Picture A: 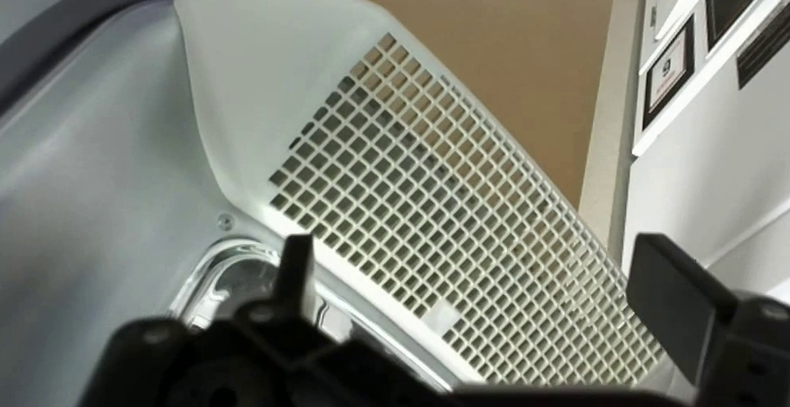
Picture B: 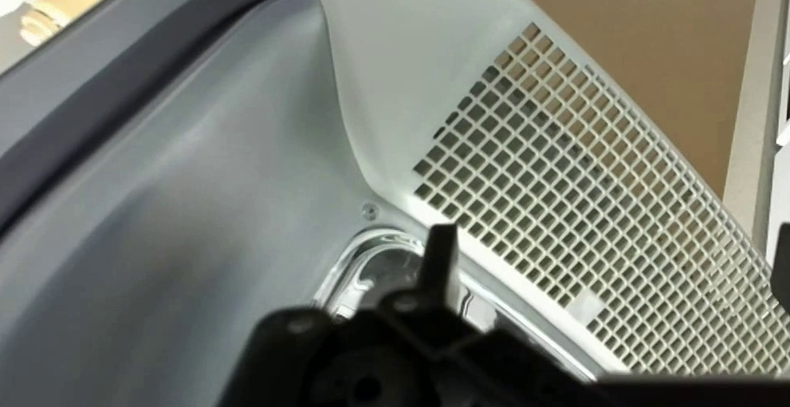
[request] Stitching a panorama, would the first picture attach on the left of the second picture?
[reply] no
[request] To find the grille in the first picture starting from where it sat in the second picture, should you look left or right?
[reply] left
